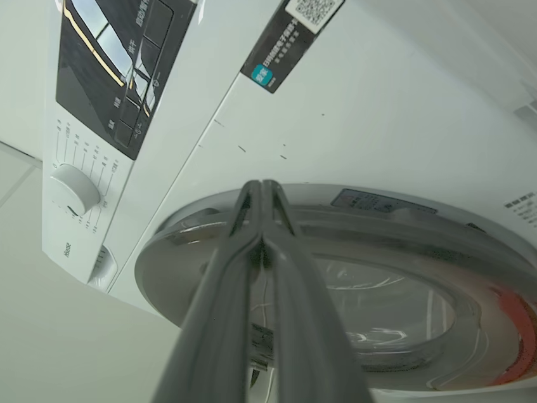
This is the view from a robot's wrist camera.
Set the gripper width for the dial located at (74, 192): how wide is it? Roughly 5.3 cm.
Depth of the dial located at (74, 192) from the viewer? Approximately 32.3 cm.
